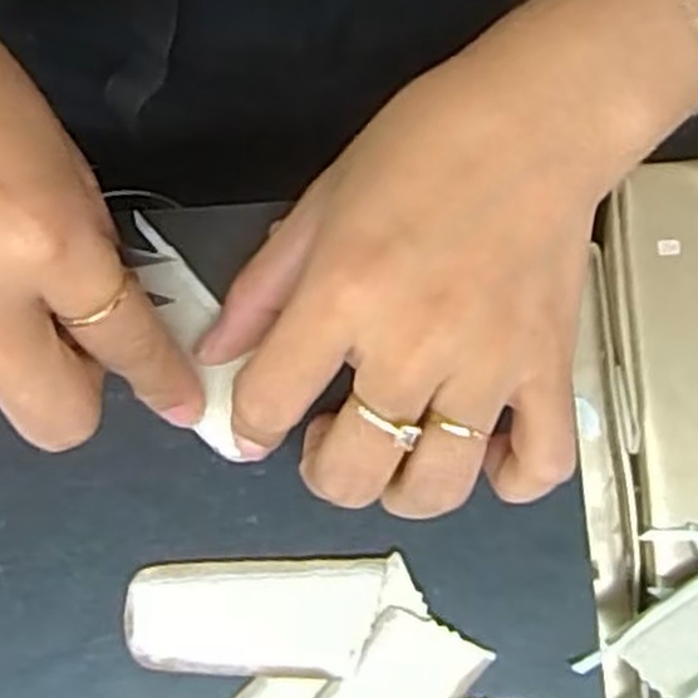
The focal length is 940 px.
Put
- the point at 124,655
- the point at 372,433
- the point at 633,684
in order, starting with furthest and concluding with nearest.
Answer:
the point at 633,684 > the point at 124,655 > the point at 372,433

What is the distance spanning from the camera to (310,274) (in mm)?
230

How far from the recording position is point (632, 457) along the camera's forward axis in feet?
1.02

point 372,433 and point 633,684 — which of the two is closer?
point 372,433

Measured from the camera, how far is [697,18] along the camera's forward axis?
0.790 feet

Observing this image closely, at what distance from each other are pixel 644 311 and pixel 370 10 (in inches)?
6.35

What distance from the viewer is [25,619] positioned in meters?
0.27

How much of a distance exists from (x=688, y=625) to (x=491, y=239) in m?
0.14

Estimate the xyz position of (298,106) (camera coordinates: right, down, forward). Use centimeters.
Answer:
(-2.3, -11.2, 42.6)

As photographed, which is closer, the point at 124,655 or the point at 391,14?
the point at 124,655

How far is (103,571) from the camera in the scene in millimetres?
272

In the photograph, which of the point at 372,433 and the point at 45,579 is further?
the point at 45,579

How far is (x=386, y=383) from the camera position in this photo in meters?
0.23

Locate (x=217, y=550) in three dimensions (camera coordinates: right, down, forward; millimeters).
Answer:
(-38, 59, 277)

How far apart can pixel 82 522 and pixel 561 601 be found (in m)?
0.14

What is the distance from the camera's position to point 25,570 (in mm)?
272

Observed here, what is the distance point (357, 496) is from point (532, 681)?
0.292 feet

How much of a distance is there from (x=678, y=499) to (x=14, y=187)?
22.4 cm

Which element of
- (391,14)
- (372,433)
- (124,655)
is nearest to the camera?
(372,433)

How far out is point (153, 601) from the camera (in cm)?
27.2

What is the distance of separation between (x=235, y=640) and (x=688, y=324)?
0.18 meters

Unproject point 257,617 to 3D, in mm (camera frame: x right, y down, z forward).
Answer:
(-26, 77, 274)

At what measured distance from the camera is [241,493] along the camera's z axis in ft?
0.92
